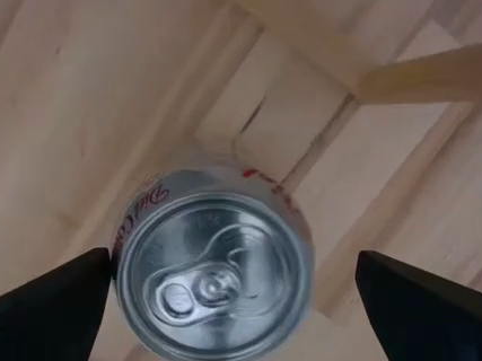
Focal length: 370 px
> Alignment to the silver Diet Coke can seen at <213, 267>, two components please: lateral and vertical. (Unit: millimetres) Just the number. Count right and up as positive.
-9, +9
